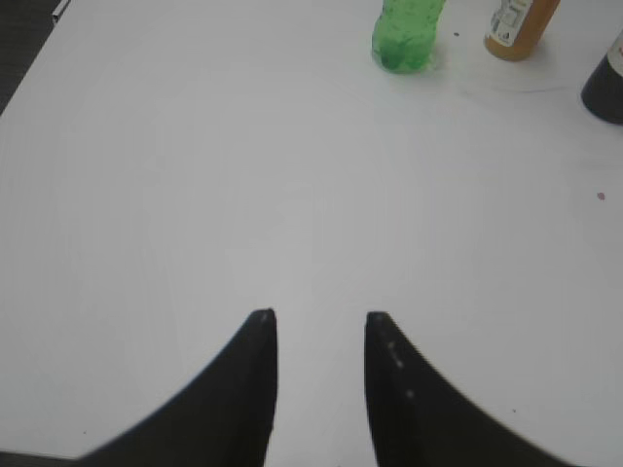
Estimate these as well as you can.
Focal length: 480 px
[request] Using depth, how far is the spot at pixel (251,44) from the spot at pixel (352,125)?
[reply] 6.4 inches
[request] How far from the camera would you say the spot at pixel (153,398) is?
[reply] 12.0 inches
[request] Depth of the spot at pixel (284,114) from the viewer?
[reply] 18.6 inches
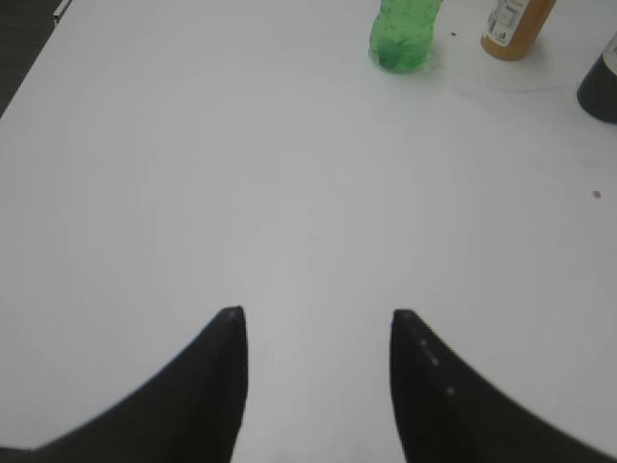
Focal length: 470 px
[request] Using depth, how far is the spot at pixel (424,101) from the spot at pixel (196,153)?
[reply] 9.5 inches
[request] How far from the camera would you say the spot at pixel (201,196) is?
[reply] 15.9 inches
[request] Depth of the spot at pixel (424,101) from the viewer?
[reply] 19.6 inches
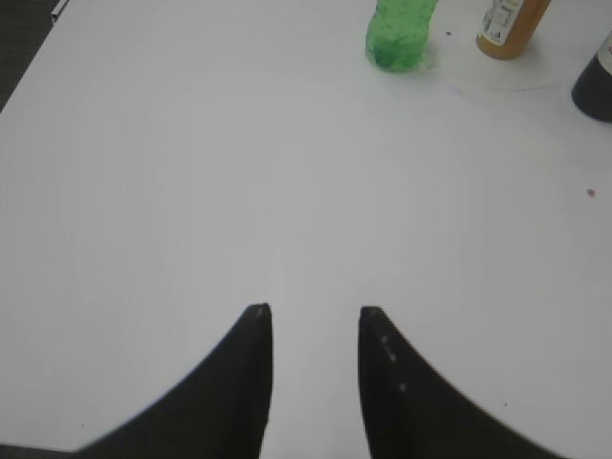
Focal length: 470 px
[request] Using depth, how far is the spot at pixel (149,90) from the spot at pixel (371,337)?
[reply] 17.4 inches
[request] How far from the camera would you say the spot at pixel (94,301) is?
[reply] 13.3 inches
[request] Depth of the spot at pixel (448,31) from the viewer?
[reply] 22.7 inches
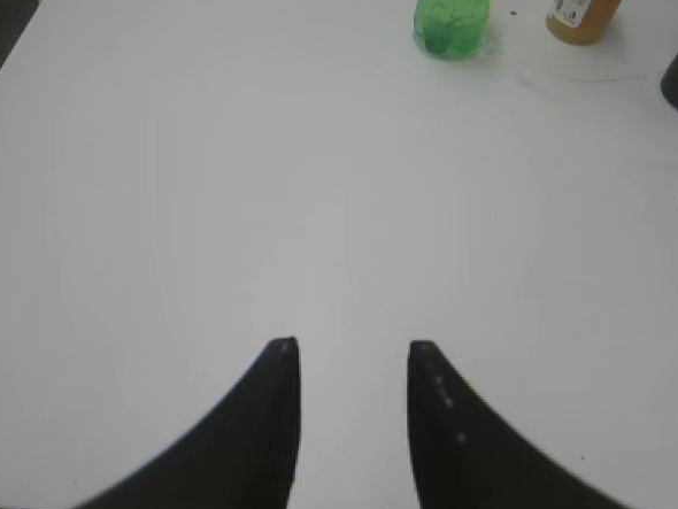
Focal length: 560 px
[request] Using depth, how far is the spot at pixel (430,16) from the spot at pixel (240,84)?
[reply] 6.9 inches
[request] How far from the camera would you say the spot at pixel (399,254) is?
[reply] 15.3 inches
[request] Depth of the spot at pixel (240,84) from the viewer?
[reply] 18.8 inches
